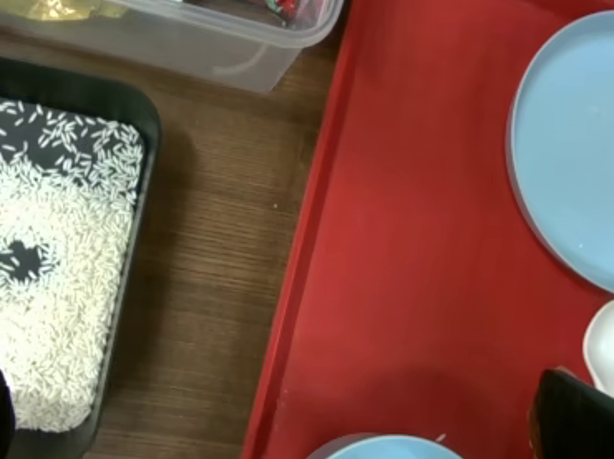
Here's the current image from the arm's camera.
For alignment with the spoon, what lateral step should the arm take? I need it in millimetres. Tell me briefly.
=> 205mm to the right, roughly.
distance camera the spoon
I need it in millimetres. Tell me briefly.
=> Somewhere near 323mm.
